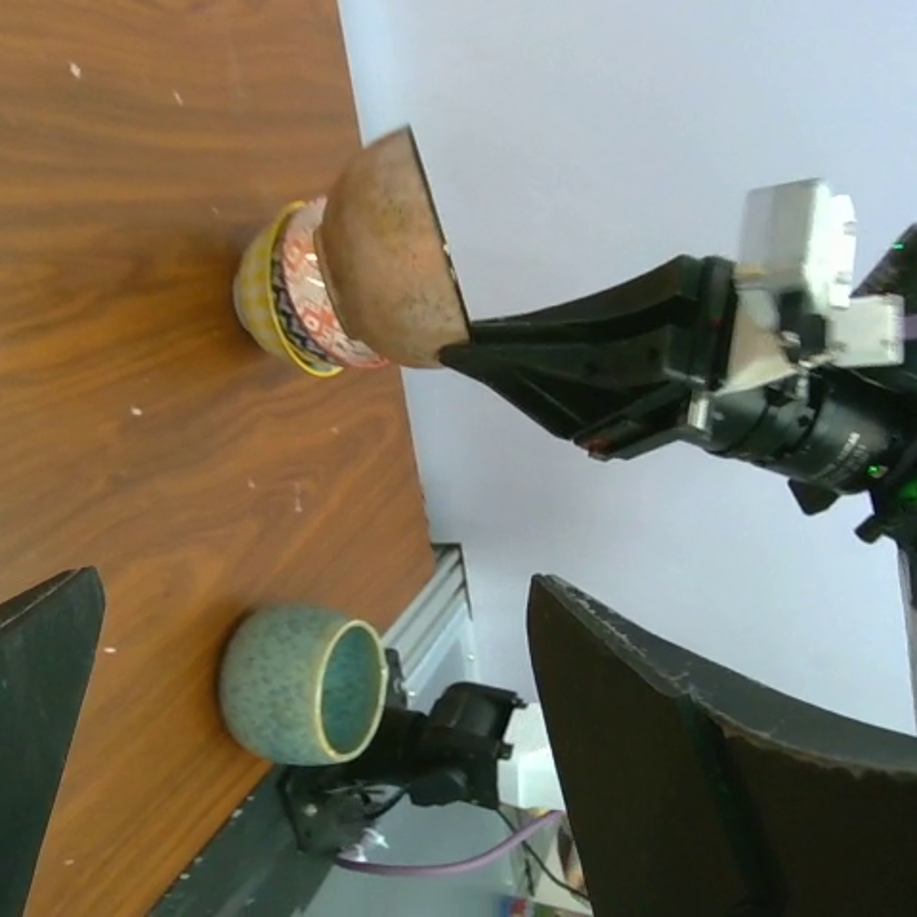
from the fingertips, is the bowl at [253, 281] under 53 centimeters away Yes.
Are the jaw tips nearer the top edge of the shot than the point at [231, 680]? Yes.
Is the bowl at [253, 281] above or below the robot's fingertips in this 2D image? Above.
